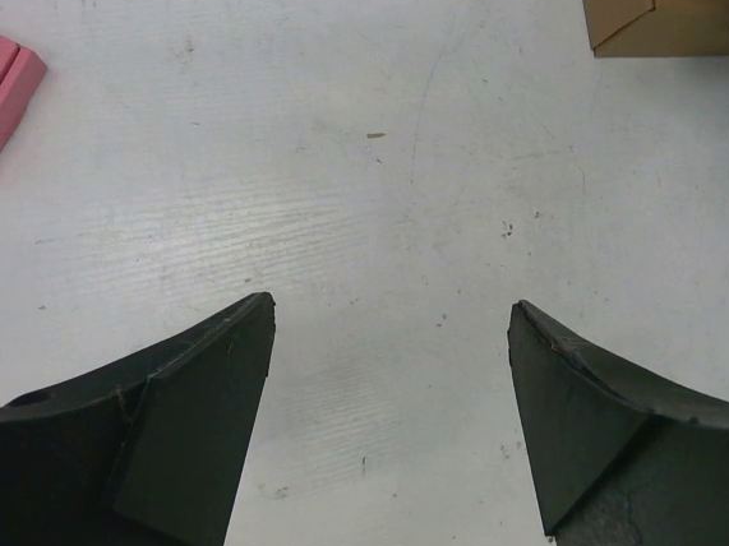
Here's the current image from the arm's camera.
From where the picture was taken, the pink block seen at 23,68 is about 0.26 metres away.
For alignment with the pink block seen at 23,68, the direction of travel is left.
